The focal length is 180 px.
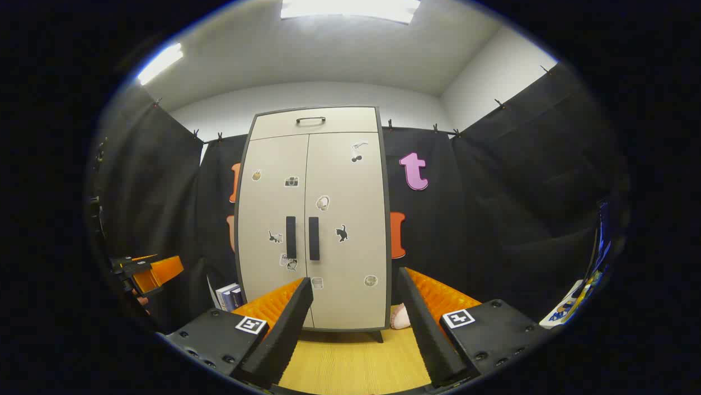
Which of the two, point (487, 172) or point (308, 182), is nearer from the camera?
point (308, 182)

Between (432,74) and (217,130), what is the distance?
10.083ft

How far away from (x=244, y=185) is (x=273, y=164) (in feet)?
0.467

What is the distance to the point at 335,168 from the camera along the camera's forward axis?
0.608 m

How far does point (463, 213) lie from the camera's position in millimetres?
1072

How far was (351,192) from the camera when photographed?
58.5 centimetres

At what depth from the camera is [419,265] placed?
1.012m

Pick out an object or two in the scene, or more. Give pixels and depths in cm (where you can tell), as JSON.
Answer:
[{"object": "top drawer", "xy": [311, 122], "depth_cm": 66.2}, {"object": "shoe cabinet", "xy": [314, 218], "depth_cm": 53.9}, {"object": "wooden floor", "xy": [350, 363]}]

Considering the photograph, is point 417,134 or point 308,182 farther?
point 417,134

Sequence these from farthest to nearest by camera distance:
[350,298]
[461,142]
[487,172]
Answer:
[461,142], [487,172], [350,298]

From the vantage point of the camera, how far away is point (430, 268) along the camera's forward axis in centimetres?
100.0

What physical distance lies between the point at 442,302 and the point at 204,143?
5.894 feet

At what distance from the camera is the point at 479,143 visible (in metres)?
1.001

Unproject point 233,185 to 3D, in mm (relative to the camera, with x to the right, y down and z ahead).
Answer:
(-808, -100, 1044)

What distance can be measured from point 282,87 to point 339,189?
2368 millimetres

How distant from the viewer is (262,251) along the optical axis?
1.757 ft

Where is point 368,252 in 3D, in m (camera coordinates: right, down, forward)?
(0.056, 0.194, 0.536)

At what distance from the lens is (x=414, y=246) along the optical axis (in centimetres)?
104.6
